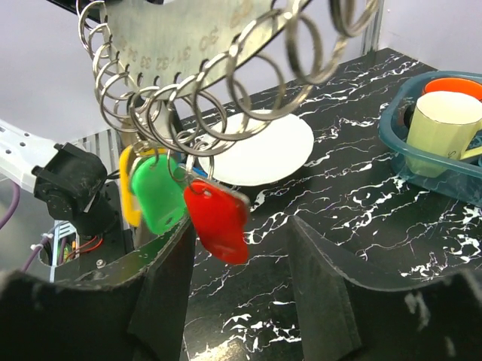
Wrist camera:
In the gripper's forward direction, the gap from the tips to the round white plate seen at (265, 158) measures 29.9 centimetres.
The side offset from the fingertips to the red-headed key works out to 0.8 centimetres left.
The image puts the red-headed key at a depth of 10.8 centimetres.
